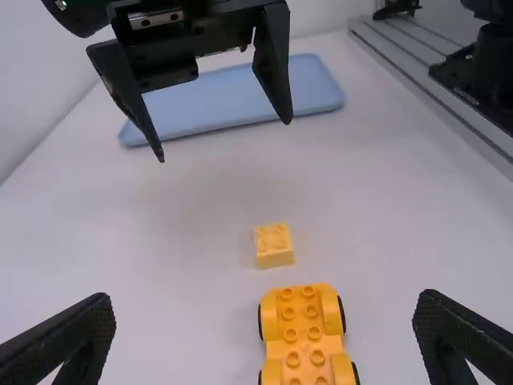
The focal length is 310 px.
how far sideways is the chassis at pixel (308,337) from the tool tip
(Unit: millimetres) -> From here, 30 millimetres to the right.
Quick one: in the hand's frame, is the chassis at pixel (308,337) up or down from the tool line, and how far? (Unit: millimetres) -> Shift 106 millimetres down.
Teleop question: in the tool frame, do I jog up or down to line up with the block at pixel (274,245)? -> It's down.
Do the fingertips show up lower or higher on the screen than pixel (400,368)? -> In the image, the fingertips appear higher than pixel (400,368).
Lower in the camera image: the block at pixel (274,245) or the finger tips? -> The finger tips are lower in the camera image.
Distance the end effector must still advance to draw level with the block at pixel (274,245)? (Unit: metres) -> Around 0.164 metres to go.
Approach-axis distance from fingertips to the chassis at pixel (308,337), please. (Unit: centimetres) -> 7.7 centimetres more.
